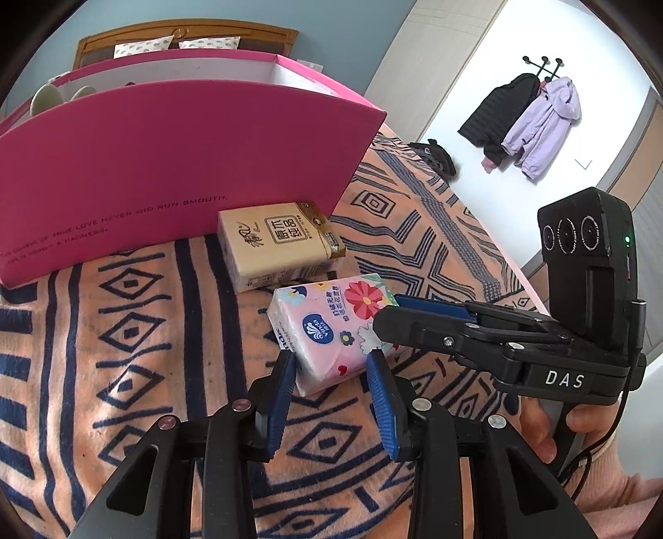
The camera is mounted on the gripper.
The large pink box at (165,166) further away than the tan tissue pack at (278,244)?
no
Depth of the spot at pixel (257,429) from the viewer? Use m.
0.069 m
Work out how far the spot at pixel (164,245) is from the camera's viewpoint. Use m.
0.139 m
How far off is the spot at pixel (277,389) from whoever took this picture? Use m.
0.087 m
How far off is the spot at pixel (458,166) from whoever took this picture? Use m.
1.372 m
